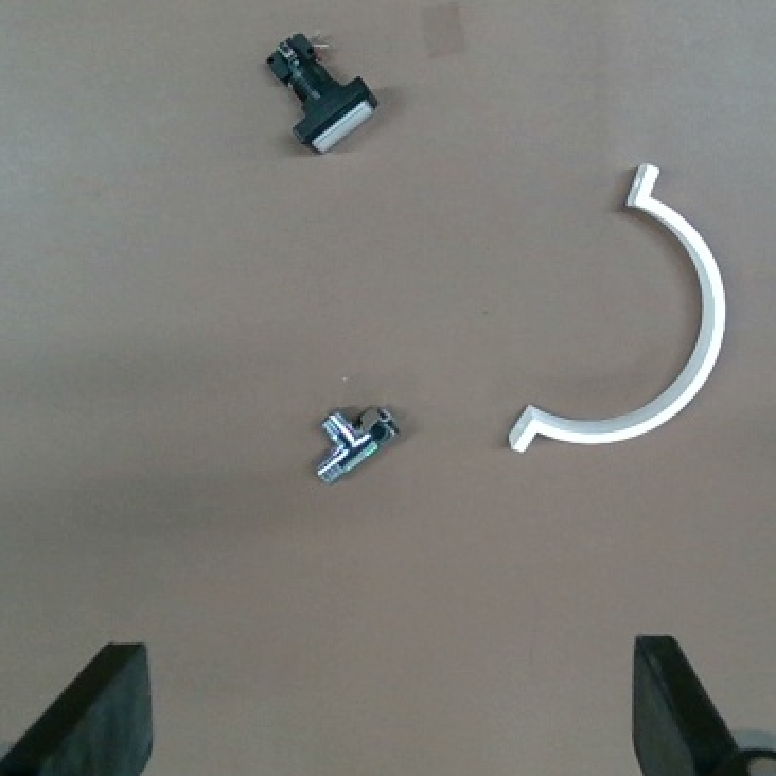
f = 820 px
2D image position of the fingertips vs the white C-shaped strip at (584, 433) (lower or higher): Lower.
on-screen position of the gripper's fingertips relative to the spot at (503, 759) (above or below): Above.
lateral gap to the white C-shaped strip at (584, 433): 0.10 m right.
